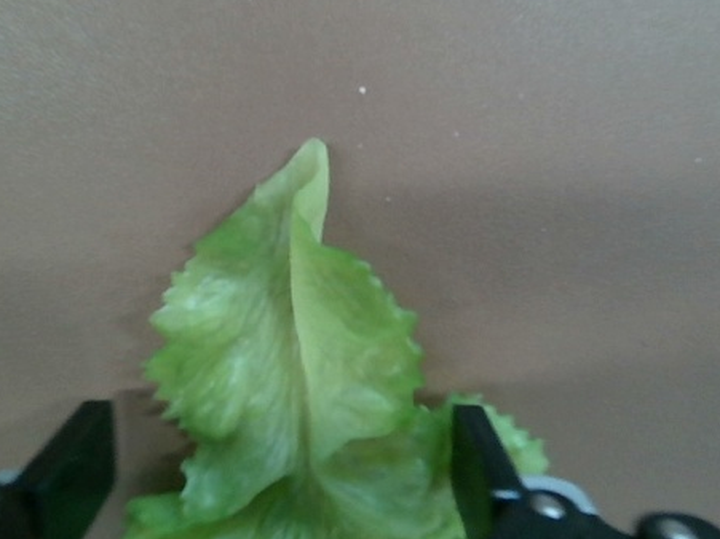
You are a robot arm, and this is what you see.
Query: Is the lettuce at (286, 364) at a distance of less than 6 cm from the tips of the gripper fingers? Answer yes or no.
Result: Yes
